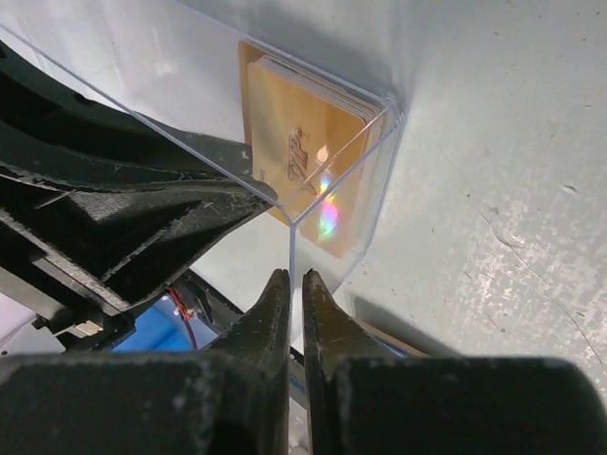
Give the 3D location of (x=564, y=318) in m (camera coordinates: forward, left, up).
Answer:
(0.152, -0.096, -0.034)

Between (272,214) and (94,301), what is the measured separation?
113mm

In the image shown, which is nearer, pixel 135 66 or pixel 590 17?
pixel 590 17

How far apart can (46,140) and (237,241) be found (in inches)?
6.71

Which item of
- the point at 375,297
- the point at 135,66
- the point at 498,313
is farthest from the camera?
the point at 135,66

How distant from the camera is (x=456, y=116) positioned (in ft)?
0.43

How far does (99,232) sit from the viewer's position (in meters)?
0.16

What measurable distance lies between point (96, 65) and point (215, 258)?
0.593ft

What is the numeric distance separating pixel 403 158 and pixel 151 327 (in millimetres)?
733

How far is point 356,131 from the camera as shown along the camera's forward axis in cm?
14.7

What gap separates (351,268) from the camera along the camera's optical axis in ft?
0.76

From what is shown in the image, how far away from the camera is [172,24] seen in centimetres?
20.0

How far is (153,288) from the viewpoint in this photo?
177 millimetres

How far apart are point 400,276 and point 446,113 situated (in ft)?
0.31

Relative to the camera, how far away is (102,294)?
164 mm

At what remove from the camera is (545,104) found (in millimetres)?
111

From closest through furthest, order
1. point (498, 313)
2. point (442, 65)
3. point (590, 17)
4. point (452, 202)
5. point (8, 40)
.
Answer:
point (590, 17), point (442, 65), point (452, 202), point (498, 313), point (8, 40)

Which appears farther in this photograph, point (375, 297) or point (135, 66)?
point (135, 66)

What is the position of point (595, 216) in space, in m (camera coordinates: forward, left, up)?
(0.121, -0.085, 0.003)

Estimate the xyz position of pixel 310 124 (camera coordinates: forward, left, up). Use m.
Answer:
(0.162, -0.003, 0.040)

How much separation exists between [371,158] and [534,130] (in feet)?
0.19

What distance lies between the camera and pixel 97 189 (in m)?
0.14

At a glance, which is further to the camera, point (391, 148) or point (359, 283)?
point (359, 283)
